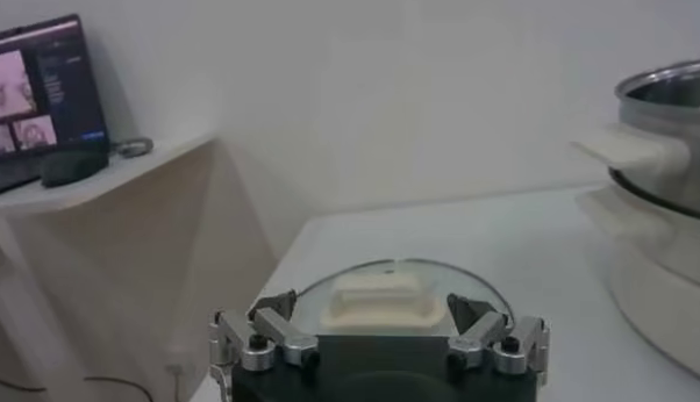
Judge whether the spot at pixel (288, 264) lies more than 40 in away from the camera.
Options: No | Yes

No

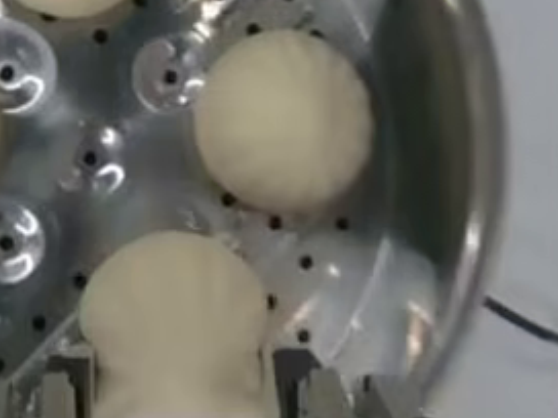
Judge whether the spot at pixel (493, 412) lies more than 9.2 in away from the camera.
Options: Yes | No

Yes

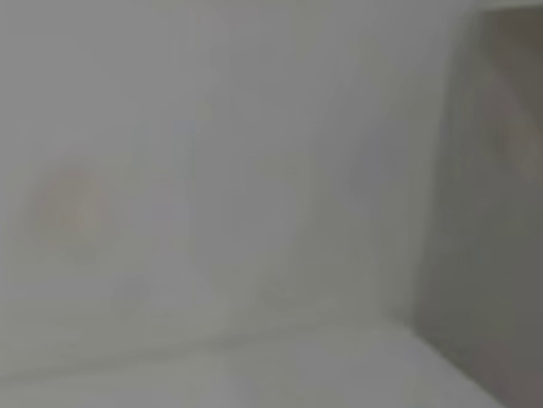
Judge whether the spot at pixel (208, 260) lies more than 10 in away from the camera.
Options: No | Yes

Yes

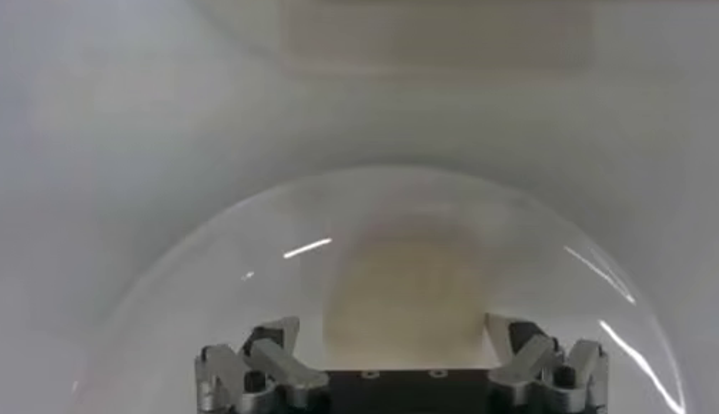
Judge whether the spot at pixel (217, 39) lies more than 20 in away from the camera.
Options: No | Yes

No

